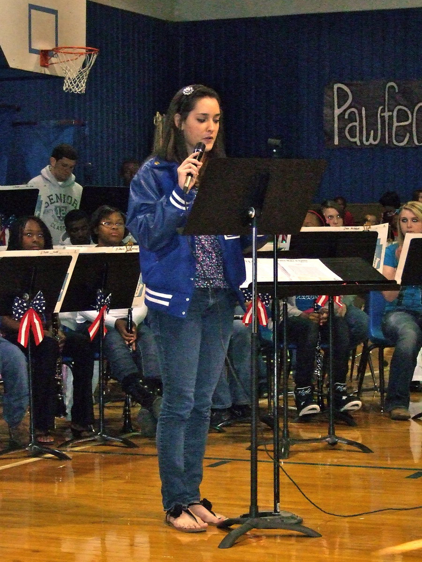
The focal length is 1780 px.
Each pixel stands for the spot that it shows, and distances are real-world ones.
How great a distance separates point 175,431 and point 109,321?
3993mm

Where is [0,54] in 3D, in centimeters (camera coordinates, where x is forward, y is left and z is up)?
(1513, 180, 193)

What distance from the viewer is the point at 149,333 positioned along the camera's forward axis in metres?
10.3

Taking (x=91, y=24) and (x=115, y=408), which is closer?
(x=115, y=408)

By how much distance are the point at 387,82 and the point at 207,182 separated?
2025 cm

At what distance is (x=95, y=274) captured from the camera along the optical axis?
8.95m

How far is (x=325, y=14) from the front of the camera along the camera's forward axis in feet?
84.9

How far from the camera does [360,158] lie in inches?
1021

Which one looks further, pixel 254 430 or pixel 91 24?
pixel 91 24

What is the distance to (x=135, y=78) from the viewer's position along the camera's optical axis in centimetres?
2506

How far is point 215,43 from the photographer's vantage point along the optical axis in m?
26.9

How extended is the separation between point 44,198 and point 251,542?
370 inches

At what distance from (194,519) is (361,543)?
64cm

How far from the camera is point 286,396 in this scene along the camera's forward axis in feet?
27.9

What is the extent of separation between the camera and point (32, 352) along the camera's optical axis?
9.44 metres

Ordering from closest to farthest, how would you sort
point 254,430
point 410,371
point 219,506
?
point 254,430
point 219,506
point 410,371

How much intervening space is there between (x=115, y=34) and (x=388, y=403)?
13831 millimetres

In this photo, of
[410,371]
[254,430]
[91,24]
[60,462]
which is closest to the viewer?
[254,430]

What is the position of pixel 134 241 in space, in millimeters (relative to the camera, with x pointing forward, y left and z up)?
(13155, 568, 294)

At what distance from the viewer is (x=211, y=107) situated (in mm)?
6087

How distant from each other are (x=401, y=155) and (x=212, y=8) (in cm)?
380

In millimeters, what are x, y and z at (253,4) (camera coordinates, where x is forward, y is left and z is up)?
(26522, -641, 4137)

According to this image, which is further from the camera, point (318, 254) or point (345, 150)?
point (345, 150)
